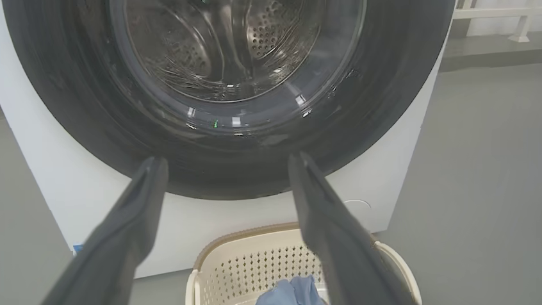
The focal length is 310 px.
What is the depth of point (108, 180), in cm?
42.2
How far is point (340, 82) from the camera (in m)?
0.396
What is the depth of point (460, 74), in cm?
122.6
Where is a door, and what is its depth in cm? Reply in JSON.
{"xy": [403, 74], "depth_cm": 37.6}
